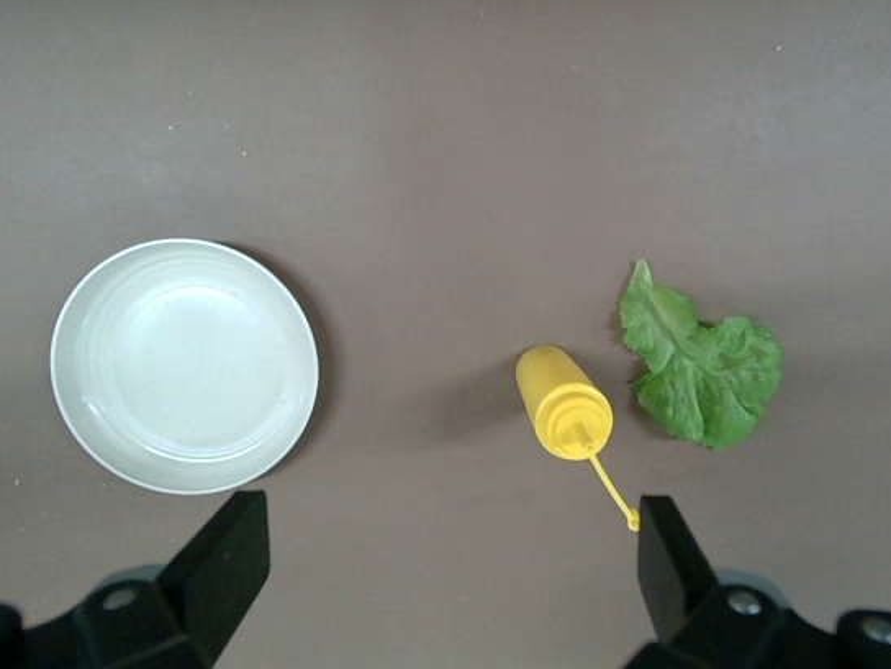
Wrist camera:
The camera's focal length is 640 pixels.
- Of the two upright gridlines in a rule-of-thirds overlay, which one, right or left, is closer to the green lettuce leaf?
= right
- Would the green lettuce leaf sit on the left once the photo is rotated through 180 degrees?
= yes
